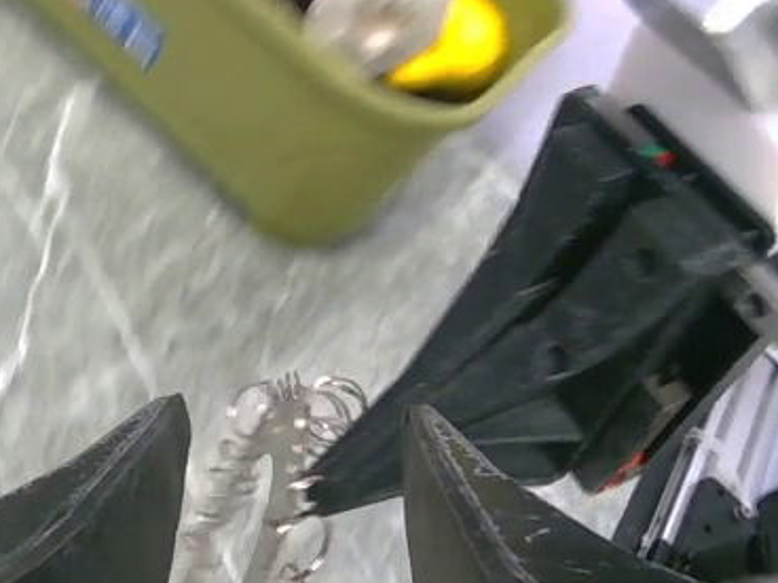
Would moving the gripper 400 millimetres in its pointing direction leave it still before the green bin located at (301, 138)? no
